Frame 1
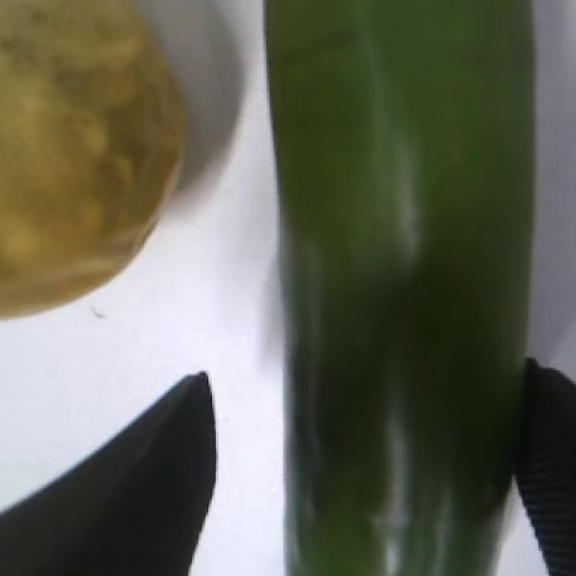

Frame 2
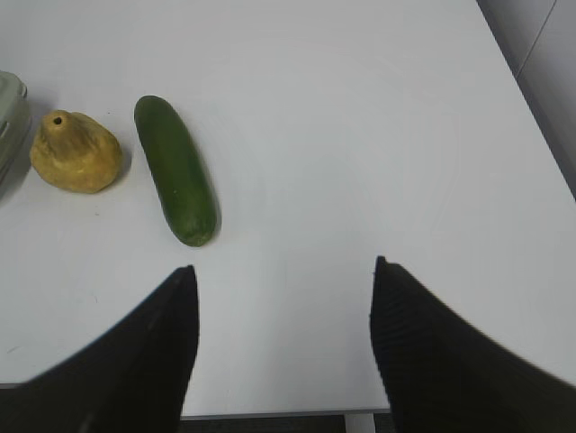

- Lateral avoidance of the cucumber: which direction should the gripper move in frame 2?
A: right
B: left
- A
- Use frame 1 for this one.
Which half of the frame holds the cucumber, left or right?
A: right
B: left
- A
